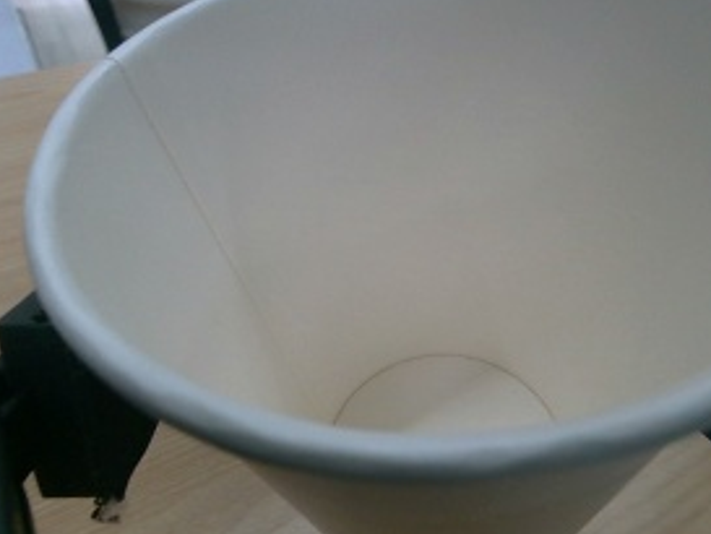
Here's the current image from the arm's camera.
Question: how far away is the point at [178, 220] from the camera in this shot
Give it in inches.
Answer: 3.7 in

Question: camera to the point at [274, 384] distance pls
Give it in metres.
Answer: 0.126 m

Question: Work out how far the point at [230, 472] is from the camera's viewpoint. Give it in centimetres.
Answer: 18.5 cm

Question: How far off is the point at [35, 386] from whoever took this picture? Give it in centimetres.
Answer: 7.0 cm

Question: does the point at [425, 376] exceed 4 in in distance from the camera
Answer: Yep

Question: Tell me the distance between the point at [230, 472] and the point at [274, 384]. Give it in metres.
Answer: 0.075 m

